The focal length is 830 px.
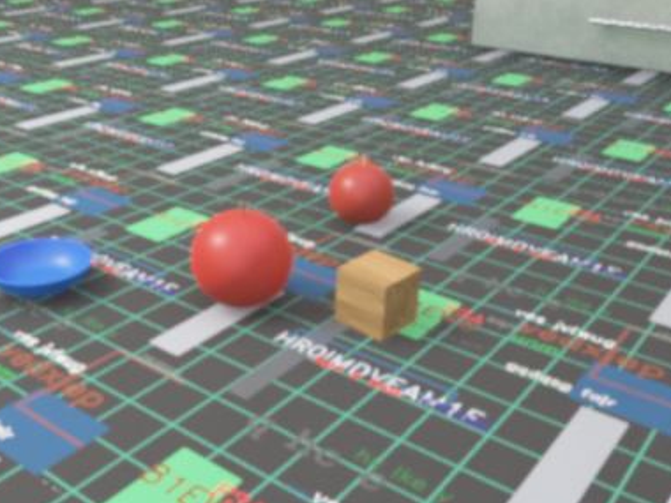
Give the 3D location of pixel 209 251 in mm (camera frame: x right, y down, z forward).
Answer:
(-89, 0, 583)

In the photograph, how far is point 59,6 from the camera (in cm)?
190.9

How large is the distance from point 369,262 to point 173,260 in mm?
179

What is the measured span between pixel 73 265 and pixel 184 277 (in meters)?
0.09

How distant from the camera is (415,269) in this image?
0.60 metres

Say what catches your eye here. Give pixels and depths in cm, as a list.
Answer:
- block [376, 293]: 57.5 cm
- bowl [37, 267]: 65.0 cm

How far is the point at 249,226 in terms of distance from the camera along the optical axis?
587 mm

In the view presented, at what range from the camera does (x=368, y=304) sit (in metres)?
0.58

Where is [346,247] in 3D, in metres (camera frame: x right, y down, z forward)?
(0.010, -0.003, 0.725)

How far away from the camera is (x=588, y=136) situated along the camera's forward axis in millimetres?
1063

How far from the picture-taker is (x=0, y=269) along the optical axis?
2.069 feet

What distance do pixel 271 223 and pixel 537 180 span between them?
40.4cm

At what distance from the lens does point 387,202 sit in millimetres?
751

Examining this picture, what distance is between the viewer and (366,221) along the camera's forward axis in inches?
29.68
